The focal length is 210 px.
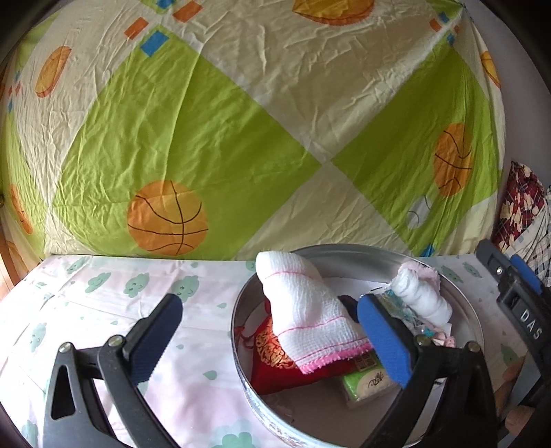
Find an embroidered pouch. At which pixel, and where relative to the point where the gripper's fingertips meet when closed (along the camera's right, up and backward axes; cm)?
(276, 362), offset (0.5, -6.1, -0.8)

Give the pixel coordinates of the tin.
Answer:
(461,296)

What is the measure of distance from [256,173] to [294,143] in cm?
6.7

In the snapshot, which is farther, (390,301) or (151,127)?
(151,127)

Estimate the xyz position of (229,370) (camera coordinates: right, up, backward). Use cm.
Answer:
(-4.1, -13.6, -17.9)

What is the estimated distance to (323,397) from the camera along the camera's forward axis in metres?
0.141

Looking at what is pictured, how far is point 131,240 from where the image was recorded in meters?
0.322

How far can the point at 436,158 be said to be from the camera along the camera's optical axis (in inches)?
11.34

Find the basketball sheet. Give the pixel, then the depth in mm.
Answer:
[207, 121], 241 mm

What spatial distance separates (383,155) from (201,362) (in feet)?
1.279

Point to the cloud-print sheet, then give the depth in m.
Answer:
[103,310], 0.229 m

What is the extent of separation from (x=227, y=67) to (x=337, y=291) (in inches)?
13.72

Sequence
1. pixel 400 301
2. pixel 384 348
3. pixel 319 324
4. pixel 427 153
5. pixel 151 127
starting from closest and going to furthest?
pixel 384 348
pixel 319 324
pixel 400 301
pixel 151 127
pixel 427 153

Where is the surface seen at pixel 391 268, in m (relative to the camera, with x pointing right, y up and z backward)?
(0.183, -0.049, -0.275)

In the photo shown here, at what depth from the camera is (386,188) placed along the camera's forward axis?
1.061ft

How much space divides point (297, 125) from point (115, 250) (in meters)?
0.397

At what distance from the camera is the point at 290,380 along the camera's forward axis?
0.423ft

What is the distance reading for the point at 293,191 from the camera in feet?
1.025

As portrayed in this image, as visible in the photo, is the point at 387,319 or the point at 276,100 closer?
the point at 387,319

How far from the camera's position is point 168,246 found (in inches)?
13.50

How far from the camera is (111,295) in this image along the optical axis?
26.3 cm
